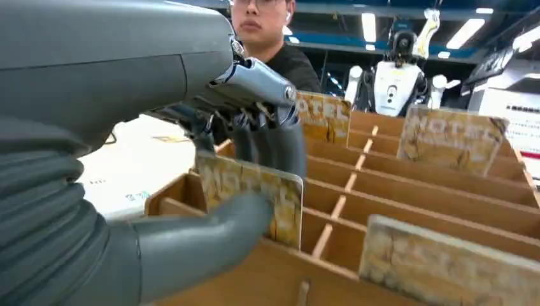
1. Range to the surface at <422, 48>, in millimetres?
about 1550mm
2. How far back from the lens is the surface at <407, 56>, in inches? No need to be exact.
about 62in
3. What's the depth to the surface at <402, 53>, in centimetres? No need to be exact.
about 156cm
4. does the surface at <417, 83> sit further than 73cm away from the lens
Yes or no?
yes
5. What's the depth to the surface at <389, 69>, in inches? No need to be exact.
about 64in
